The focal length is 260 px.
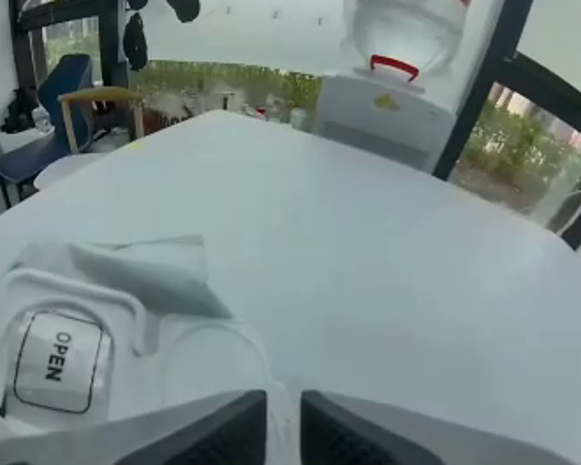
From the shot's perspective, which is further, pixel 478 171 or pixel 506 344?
pixel 478 171

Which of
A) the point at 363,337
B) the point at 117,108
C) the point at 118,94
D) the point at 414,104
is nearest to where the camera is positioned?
the point at 363,337

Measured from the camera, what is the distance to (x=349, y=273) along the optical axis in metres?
0.209

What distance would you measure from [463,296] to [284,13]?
4.040 ft

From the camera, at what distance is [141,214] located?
8.62 inches

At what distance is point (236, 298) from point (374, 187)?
24.7 centimetres

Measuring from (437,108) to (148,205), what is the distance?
1.870 ft

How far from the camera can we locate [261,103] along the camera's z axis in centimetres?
125.3

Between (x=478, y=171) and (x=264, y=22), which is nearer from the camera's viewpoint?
(x=264, y=22)

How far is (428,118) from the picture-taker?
0.517 metres

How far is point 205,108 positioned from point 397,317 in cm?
115.4

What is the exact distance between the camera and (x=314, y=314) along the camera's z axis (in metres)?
0.173

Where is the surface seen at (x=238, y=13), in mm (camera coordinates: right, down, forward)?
(-214, -952, 973)

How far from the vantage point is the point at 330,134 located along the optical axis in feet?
1.954

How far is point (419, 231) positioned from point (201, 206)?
231mm

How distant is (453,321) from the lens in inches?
7.43

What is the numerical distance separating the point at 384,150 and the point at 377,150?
0.016 meters

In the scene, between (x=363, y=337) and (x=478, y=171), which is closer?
(x=363, y=337)

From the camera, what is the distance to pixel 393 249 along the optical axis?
24.6 cm

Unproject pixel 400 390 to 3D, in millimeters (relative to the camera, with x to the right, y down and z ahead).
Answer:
(68, 95, 139)

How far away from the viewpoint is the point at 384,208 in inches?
11.93

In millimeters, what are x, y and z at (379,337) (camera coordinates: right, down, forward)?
(61, 70, 167)

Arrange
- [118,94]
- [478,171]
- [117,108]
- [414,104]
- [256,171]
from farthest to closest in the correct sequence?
[478,171] > [117,108] > [118,94] > [414,104] > [256,171]
